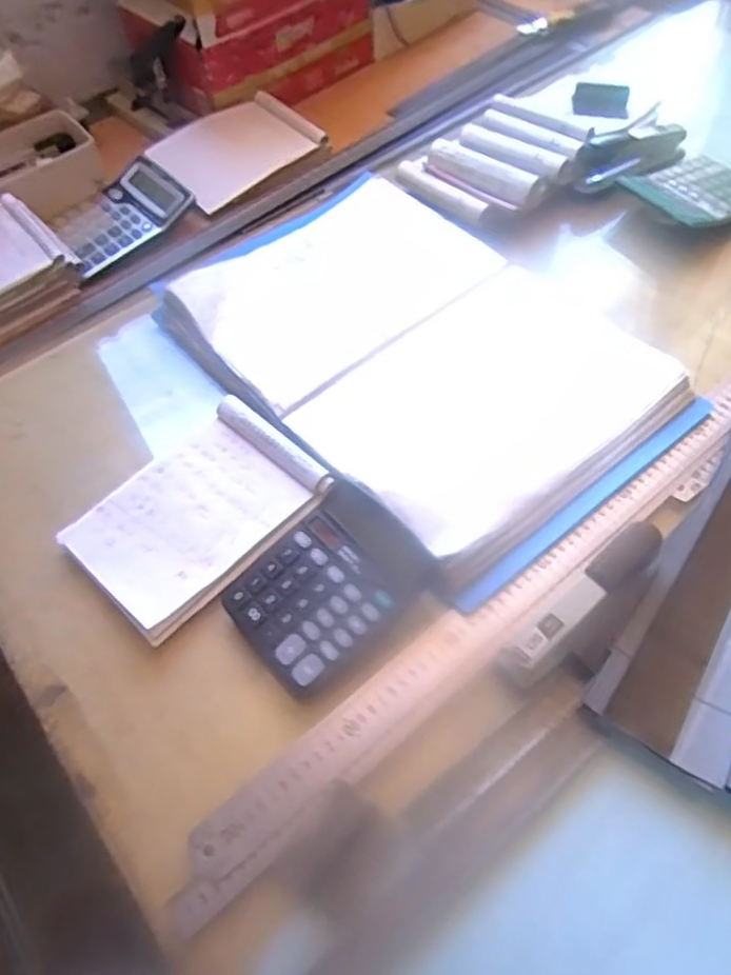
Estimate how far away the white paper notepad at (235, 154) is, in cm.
93.7
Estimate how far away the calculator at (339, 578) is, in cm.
55.6
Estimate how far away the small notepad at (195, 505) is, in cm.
61.7
